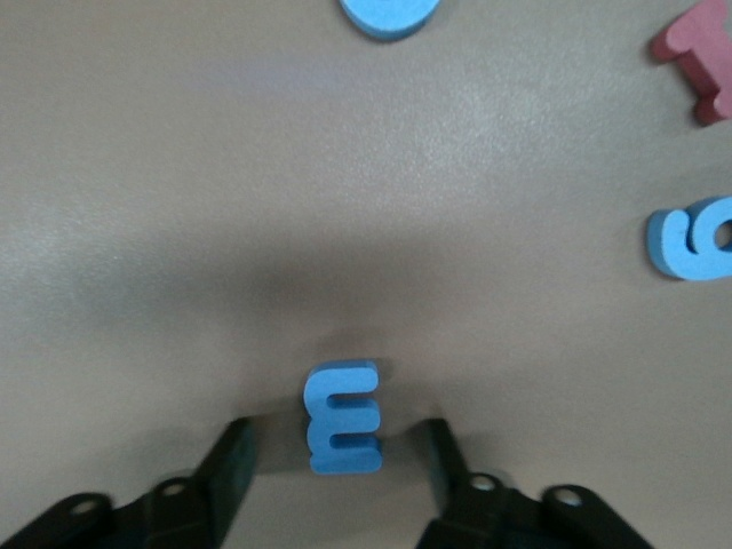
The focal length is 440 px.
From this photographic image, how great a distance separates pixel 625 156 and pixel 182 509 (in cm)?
15.0

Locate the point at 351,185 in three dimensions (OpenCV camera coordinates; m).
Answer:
(-0.005, -0.027, 0.132)

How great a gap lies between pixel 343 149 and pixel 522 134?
5.2 centimetres

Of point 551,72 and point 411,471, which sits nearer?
point 551,72

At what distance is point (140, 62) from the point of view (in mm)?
128

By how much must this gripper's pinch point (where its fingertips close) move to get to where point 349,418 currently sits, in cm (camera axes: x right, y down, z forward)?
(0.5, -1.7, -3.0)

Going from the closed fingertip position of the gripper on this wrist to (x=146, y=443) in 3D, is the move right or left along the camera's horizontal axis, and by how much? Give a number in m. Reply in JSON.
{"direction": "left", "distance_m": 0.063}

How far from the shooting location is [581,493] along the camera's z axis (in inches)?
4.04

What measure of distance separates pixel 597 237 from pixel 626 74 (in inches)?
1.83

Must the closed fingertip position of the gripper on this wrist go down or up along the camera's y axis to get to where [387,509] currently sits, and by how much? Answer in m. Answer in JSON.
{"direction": "down", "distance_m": 0.019}

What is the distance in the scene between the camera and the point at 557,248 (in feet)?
0.437

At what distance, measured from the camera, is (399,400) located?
0.465 feet

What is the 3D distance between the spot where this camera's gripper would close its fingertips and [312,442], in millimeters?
30

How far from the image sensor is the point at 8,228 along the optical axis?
136 mm

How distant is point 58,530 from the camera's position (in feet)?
0.313

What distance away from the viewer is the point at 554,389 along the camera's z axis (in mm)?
140

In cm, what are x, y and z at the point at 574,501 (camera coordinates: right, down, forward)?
(4.7, 5.2, 10.1)

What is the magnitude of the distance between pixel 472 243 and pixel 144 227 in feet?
0.329

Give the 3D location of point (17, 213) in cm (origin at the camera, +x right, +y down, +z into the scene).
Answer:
(-10.8, -1.9, 13.5)

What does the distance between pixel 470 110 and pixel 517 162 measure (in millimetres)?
21

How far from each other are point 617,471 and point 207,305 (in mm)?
143

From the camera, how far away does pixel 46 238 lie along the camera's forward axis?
0.136 meters

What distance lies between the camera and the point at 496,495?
0.106 meters
